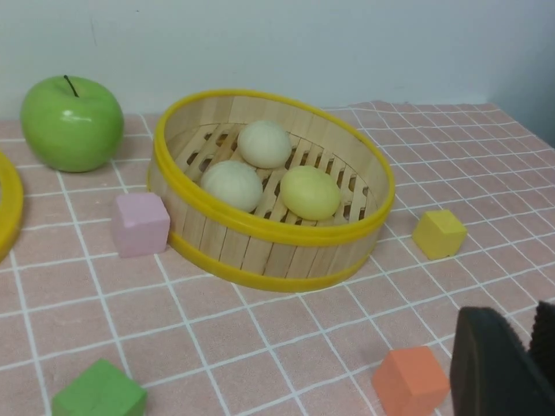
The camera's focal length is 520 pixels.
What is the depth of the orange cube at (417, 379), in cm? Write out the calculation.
True size: about 4.9 cm
Endpoints: (379, 397), (442, 368)
Size in pixels = sqrt((442 - 379)^2 + (397 - 368)^2) = 69 px
Depth = focal length * true size / size in pixels = 520 * 4.9 / 69 = 36.9 cm
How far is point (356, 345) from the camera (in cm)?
40.7
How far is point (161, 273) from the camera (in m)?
0.405
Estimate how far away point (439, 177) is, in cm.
66.5
